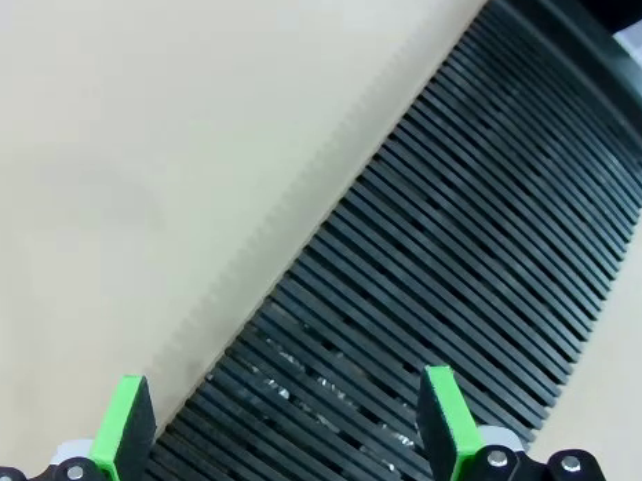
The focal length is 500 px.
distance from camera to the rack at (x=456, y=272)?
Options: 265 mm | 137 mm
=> 265 mm
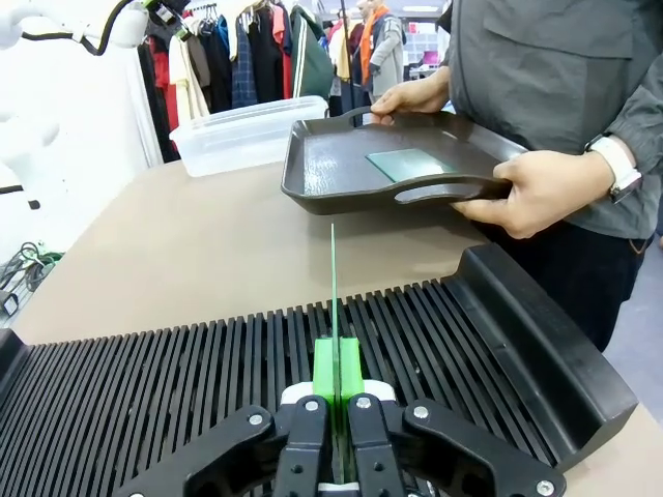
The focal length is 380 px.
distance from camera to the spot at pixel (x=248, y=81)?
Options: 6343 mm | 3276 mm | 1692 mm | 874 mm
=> 1692 mm
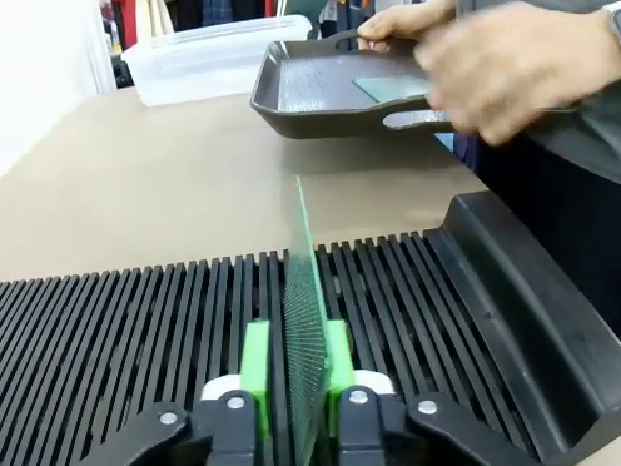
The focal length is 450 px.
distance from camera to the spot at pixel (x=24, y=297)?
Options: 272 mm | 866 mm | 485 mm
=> 272 mm
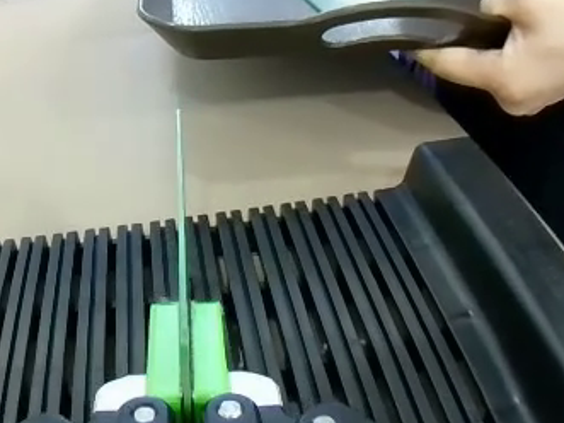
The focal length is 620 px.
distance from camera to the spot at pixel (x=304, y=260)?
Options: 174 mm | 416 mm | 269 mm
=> 269 mm
